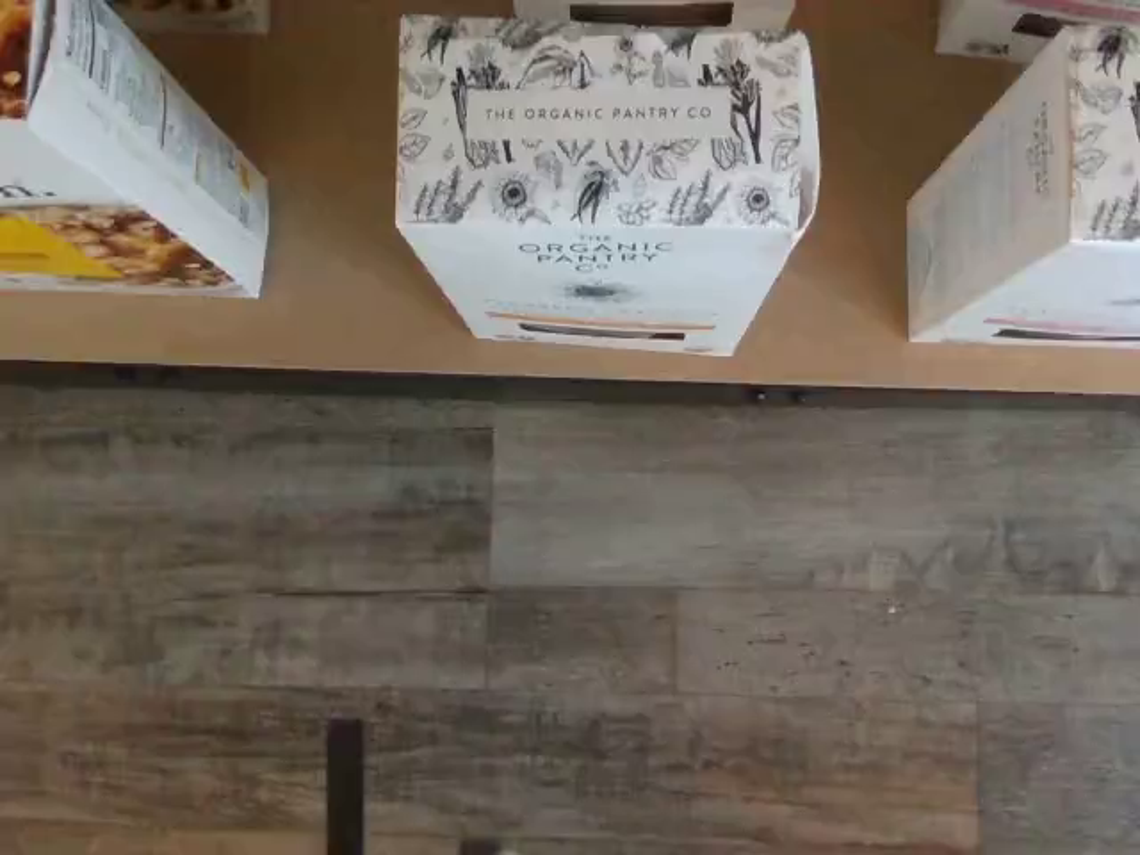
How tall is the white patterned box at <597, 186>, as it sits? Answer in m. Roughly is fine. Its top is 0.19 m up.
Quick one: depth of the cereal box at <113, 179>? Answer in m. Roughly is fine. 0.35 m from the camera.
